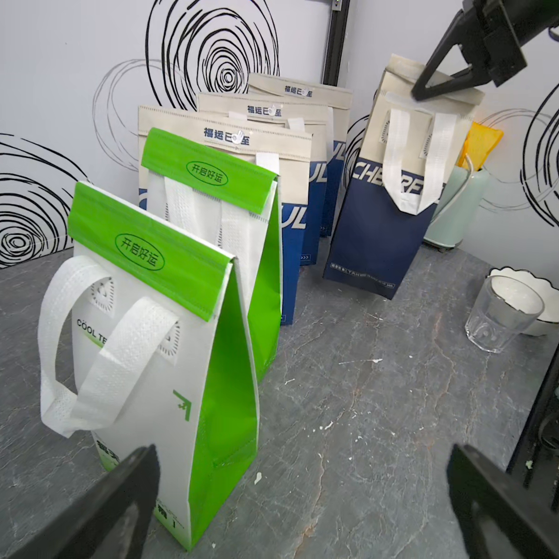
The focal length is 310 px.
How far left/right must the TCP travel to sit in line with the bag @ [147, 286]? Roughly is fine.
3 in left, approximately.
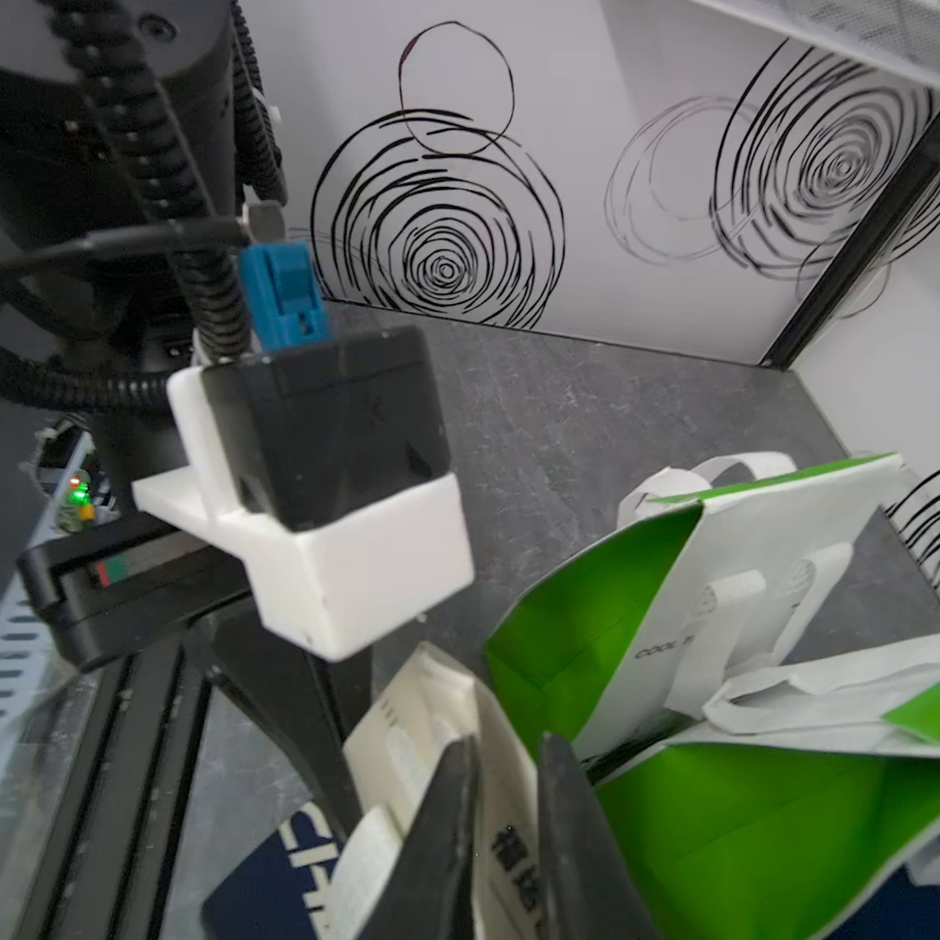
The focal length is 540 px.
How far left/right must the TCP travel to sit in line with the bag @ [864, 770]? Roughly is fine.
6 in right, approximately.
